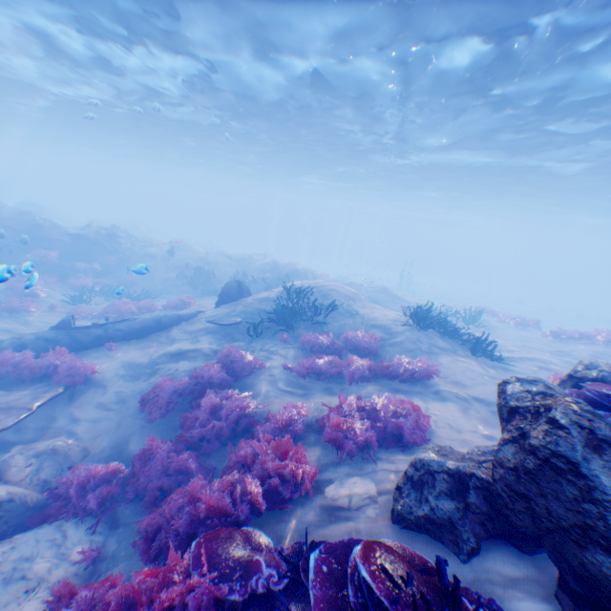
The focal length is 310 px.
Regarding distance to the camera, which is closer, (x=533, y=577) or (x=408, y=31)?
(x=533, y=577)

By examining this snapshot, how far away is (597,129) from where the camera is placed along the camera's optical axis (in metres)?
15.9

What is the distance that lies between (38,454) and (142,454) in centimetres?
271

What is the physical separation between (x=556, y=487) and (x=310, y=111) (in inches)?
830

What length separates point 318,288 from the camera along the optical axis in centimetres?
1355

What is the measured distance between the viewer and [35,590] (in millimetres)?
4586

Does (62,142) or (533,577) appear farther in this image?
(62,142)

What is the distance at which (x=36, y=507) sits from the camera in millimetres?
6055

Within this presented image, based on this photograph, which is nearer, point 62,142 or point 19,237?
point 19,237

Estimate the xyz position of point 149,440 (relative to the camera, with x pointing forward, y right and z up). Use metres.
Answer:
(6.64, -3.39, -2.94)

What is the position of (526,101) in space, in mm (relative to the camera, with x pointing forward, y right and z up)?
(14195, 10269, 9471)

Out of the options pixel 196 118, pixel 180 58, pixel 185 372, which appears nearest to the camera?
pixel 185 372

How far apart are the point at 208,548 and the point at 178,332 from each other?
9.30 metres

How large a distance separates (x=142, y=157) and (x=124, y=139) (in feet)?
31.2

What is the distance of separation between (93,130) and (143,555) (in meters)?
39.7

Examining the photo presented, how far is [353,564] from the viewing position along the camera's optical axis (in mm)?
2775

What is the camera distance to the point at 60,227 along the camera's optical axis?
2086cm

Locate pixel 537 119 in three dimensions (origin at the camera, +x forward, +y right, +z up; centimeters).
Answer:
(1577, 1195, 959)

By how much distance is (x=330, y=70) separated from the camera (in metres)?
13.9

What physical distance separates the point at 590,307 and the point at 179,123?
226 ft

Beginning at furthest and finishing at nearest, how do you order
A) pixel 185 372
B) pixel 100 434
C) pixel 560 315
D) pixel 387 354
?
pixel 560 315 → pixel 387 354 → pixel 185 372 → pixel 100 434

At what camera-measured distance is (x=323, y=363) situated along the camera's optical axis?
905 cm

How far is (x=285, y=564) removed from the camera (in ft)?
11.3
